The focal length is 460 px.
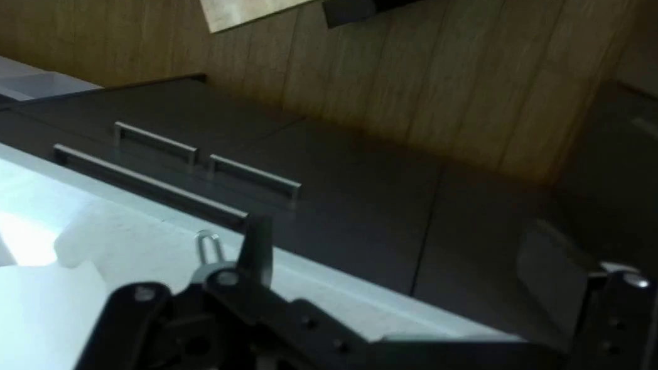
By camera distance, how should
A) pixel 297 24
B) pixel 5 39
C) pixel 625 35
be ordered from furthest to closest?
pixel 5 39
pixel 297 24
pixel 625 35

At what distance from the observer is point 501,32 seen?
1.219 meters

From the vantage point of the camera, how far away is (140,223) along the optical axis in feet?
1.905

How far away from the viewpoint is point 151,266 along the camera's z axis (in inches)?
23.53

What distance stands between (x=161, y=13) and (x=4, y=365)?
123.1cm

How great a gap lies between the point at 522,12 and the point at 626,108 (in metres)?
0.386

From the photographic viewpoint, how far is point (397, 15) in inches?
50.01

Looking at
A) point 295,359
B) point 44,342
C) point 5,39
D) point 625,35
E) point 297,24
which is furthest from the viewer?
point 5,39

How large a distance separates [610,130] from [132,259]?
96.4 cm

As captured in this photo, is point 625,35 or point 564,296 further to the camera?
point 625,35

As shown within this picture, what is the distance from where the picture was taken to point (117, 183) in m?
0.645

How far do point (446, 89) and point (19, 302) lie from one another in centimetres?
109.9

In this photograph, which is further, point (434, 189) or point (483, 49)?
point (483, 49)

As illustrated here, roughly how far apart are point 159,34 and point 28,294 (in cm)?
110.8

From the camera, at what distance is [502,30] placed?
1217 mm

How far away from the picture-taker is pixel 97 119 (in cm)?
88.1

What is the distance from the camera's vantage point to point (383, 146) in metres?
1.269

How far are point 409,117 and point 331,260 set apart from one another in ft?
2.702

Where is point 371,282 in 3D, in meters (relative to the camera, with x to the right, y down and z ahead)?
(0.053, 0.123, 0.581)

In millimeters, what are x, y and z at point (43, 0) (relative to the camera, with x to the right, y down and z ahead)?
(-1002, -647, 1577)

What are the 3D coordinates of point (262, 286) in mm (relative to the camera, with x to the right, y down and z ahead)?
(-17, 26, 115)

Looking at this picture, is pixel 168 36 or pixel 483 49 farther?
pixel 168 36

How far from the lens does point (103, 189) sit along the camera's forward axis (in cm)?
61.0
